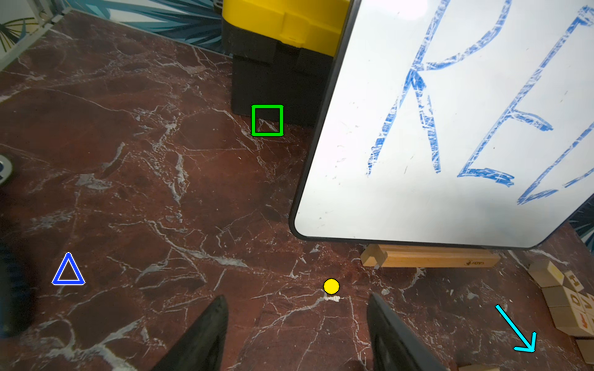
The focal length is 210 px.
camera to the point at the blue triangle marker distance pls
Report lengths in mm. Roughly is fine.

about 185 millimeters

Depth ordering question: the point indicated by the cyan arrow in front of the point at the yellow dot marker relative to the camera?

no

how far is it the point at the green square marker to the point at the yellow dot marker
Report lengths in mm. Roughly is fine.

about 260 millimeters

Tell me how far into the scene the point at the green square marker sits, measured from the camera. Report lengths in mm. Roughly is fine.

about 358 millimeters

